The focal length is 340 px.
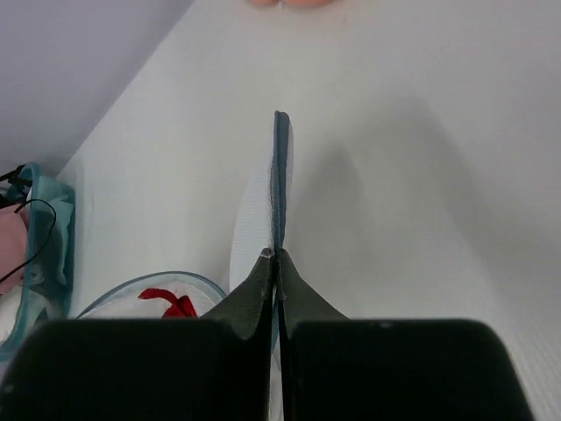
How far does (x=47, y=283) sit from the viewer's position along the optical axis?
1.989ft

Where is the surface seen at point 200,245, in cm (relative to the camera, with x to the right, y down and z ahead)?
(-9.5, 4.1, 41.5)

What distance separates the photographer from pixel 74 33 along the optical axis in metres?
0.571

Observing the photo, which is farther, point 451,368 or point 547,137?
point 547,137

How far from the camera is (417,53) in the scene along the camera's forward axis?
0.282 meters

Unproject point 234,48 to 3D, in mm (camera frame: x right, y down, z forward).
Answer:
(-58, -214, 449)

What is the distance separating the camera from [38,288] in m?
0.584

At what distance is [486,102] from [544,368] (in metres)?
0.174

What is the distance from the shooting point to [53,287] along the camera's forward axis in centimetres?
61.3

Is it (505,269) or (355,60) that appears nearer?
(505,269)

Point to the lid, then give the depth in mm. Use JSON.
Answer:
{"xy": [280, 167], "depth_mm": 180}

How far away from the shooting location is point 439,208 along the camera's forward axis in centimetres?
24.7

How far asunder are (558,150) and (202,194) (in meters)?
0.348

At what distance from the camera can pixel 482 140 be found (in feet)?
0.778

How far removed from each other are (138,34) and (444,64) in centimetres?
54.1

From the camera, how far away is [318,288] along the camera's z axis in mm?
298

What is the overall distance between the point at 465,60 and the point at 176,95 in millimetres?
406

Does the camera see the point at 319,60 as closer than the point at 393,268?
No
